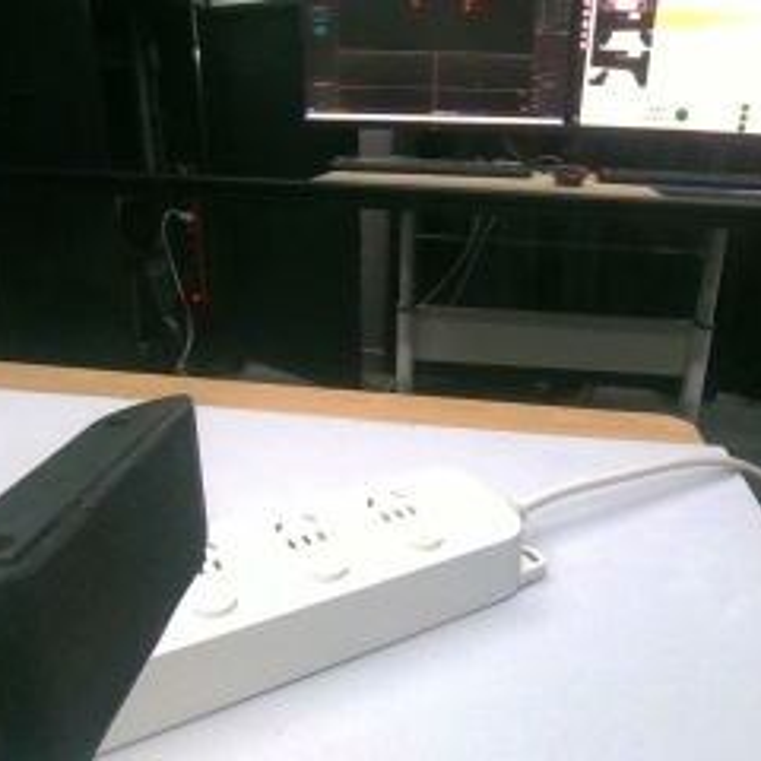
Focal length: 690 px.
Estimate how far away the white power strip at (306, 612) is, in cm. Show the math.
Physical size ≈ 5.9 cm
Opposite edges: (272, 524), (326, 663)
Size in the image = √((326 − 272)² + (663 − 524)²) = 149 px
Distance from the camera = focal length × physical size ÷ size in the image = 690 × 5.9 ÷ 149 = 27.3 cm
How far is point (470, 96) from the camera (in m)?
1.658
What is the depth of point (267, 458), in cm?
40.8
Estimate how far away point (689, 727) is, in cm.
23.4
